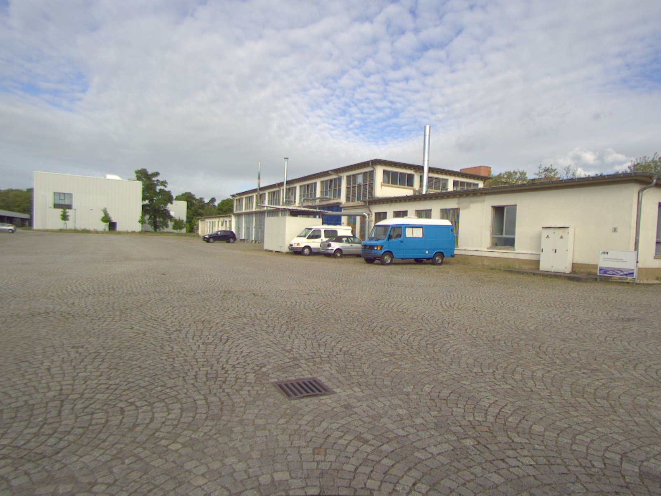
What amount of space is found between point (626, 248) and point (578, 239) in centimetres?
287

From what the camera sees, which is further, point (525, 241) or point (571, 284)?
point (525, 241)

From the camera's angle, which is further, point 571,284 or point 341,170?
point 341,170

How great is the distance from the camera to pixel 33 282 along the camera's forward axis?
920 centimetres

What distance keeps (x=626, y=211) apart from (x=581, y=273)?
3.22 metres

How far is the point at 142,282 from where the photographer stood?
32.4 feet

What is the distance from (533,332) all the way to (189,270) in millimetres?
9682

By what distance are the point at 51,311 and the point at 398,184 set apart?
29.7 metres

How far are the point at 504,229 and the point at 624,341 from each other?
18456mm

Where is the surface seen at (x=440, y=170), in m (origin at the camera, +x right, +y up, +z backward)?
(9.75, 6.60, -36.26)

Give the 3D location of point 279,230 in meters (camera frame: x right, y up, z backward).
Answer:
(-3.82, 1.28, -30.63)

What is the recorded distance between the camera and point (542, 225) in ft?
64.2

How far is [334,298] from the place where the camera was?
9.46 metres

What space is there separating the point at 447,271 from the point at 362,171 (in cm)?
1981

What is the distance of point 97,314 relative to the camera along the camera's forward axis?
6822 mm

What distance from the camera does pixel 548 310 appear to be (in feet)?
29.7

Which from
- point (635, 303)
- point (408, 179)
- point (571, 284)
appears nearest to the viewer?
point (635, 303)

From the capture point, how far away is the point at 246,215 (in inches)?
2436

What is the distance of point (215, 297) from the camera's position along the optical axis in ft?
29.0

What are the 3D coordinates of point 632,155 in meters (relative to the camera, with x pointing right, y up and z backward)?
(46.78, 13.78, -63.71)

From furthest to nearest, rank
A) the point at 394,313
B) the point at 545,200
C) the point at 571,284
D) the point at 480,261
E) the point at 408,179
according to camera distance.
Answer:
the point at 408,179 > the point at 480,261 > the point at 545,200 > the point at 571,284 > the point at 394,313

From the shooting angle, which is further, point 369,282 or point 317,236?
point 317,236

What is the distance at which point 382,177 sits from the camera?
33.9 meters
